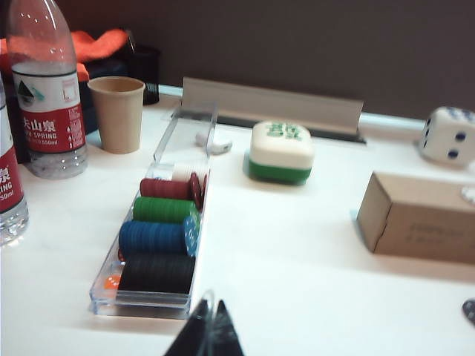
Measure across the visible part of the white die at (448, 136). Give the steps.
Actual size: about 10.0 cm
Edges: (444, 162), (454, 108)
Apparent size = sqrt((454 - 444)^2 + (162 - 108)^2) = 55 px
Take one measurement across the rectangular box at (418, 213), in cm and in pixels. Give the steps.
Actual size: about 8.4 cm
Edges: (414, 257), (422, 179)
Apparent size = sqrt((422 - 414)^2 + (257 - 179)^2) = 78 px
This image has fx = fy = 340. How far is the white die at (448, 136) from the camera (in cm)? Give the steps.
Distance from the camera = focal length * actual size / apparent size = 340 * 10.0 / 55 = 61.8 cm
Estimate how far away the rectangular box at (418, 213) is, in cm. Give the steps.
Distance from the camera = focal length * actual size / apparent size = 340 * 8.4 / 78 = 36.6 cm
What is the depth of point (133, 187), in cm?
41.9
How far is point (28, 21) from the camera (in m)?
0.33
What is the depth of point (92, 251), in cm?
31.7
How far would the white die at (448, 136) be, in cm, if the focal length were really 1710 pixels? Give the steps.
Distance from the camera = focal length * actual size / apparent size = 1710 * 10.0 / 55 = 310.9 cm
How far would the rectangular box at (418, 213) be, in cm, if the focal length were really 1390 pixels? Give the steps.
Distance from the camera = focal length * actual size / apparent size = 1390 * 8.4 / 78 = 149.7 cm
